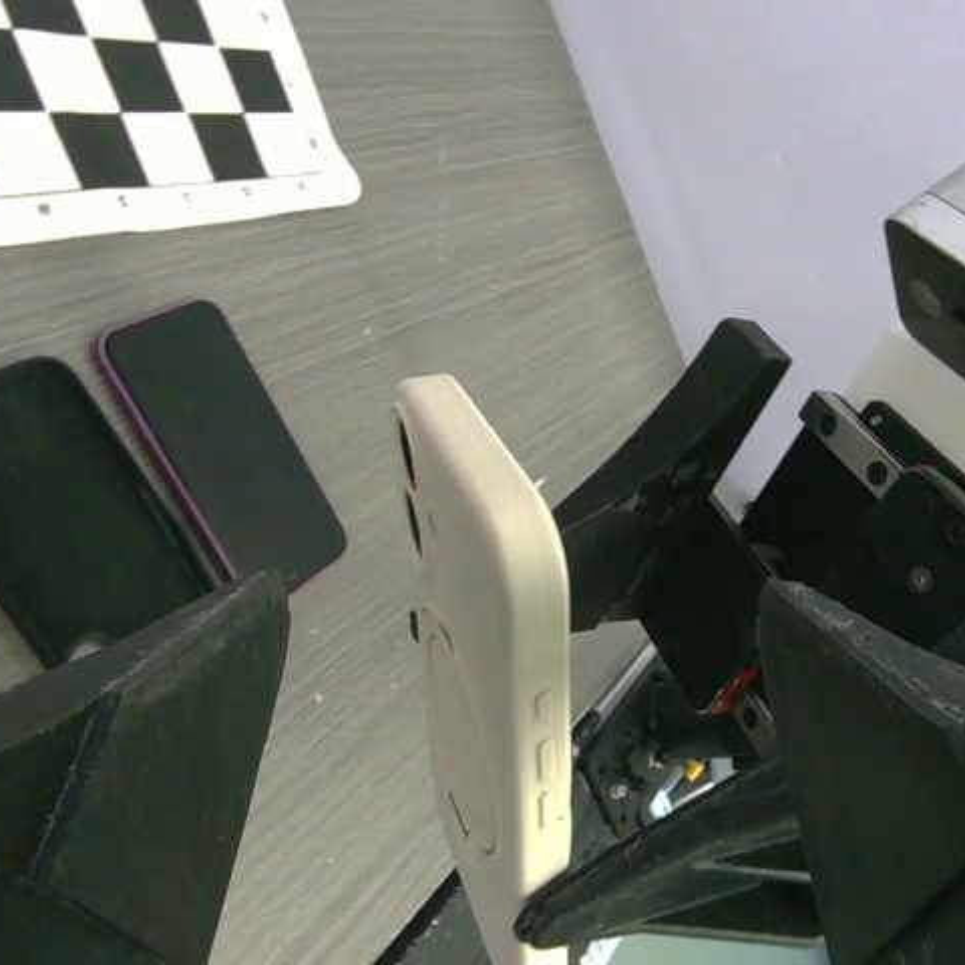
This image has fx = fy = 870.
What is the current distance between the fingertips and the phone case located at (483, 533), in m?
0.013
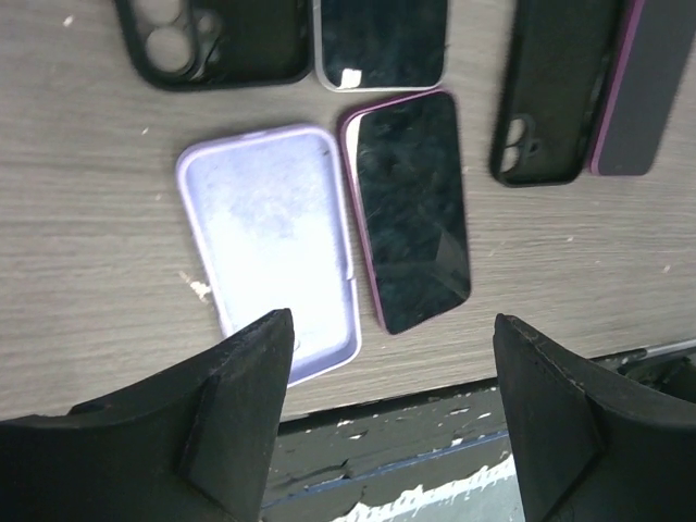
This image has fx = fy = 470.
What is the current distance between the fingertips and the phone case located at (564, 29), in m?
0.222
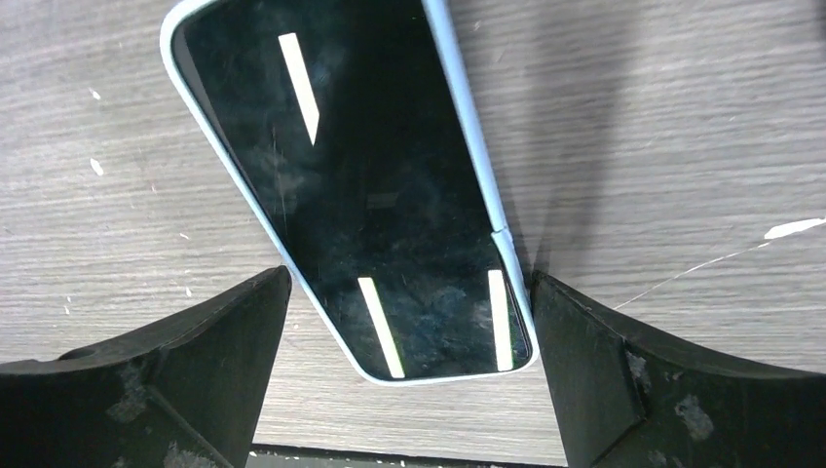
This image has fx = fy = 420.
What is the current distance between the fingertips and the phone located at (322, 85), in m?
0.072
